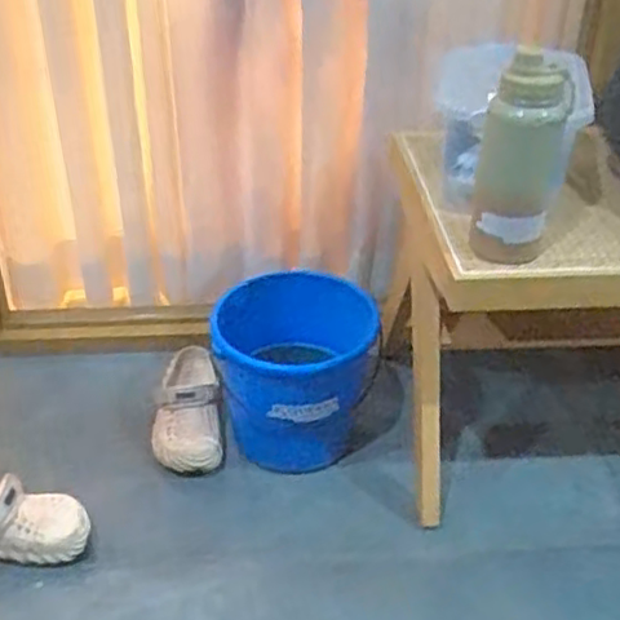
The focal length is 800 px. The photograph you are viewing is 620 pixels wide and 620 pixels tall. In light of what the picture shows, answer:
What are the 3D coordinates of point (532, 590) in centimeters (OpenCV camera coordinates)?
(30.8, 38.9, 115.0)

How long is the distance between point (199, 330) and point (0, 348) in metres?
0.400

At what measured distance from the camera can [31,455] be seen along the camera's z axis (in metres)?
1.309

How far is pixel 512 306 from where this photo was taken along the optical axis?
3.377 feet

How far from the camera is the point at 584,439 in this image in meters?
1.446

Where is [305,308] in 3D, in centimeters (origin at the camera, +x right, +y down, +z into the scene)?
(-0.8, -0.4, 138.1)

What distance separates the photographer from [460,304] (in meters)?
1.034

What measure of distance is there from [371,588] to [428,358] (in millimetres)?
344

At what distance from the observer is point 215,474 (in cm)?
130.7

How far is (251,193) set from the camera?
1723 mm

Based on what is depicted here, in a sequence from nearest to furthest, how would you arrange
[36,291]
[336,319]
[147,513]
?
[147,513] < [336,319] < [36,291]

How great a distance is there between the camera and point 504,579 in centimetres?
116.4

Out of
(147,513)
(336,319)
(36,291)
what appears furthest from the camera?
(36,291)

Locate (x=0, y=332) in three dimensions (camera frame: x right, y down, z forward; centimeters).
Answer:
(-62.1, 4.6, 158.1)

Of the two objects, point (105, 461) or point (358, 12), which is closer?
point (105, 461)

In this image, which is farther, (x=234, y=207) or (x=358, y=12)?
(x=234, y=207)

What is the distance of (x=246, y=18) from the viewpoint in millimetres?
1463

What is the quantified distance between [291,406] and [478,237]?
40.0 centimetres

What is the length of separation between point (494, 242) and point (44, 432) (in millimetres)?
816

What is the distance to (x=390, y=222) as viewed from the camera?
1.549 metres

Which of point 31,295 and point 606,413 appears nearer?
point 606,413

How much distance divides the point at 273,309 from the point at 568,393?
54.0 cm

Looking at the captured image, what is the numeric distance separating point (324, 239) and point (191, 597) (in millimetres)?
842
